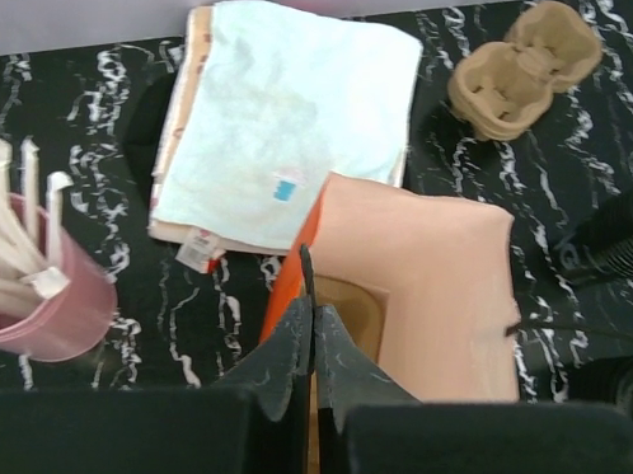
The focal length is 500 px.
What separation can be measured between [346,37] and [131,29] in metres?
0.248

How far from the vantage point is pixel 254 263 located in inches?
20.67

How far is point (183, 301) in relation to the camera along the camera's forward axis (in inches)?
19.70

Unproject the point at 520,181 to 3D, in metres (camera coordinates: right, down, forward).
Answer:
(0.253, -0.069, 0.612)

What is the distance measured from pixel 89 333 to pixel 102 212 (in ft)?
0.440

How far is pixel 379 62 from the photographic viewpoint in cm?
55.2

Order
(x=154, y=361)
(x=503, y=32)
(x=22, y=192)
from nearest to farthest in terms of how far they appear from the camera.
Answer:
1. (x=154, y=361)
2. (x=22, y=192)
3. (x=503, y=32)

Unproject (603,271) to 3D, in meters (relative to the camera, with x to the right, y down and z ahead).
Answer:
(0.296, 0.036, 0.504)

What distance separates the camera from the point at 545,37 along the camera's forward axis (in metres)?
0.647

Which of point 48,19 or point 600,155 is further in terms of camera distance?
point 600,155

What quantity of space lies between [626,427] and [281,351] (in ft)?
0.243

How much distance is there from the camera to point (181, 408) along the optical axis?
0.109 ft

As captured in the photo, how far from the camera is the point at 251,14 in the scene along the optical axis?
1.805 feet

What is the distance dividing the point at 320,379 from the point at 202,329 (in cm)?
42.8

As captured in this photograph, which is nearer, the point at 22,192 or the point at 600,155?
the point at 22,192

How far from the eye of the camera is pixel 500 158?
618 mm

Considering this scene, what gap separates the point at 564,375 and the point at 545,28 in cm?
43.4

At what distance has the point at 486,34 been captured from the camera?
68.2cm

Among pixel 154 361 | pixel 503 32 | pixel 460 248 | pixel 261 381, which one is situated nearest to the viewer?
pixel 261 381

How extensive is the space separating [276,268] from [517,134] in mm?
318

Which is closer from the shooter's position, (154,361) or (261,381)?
(261,381)

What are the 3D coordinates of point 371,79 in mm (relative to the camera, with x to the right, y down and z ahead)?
(61, -173, 548)

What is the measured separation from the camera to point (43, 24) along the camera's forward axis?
1.761 ft
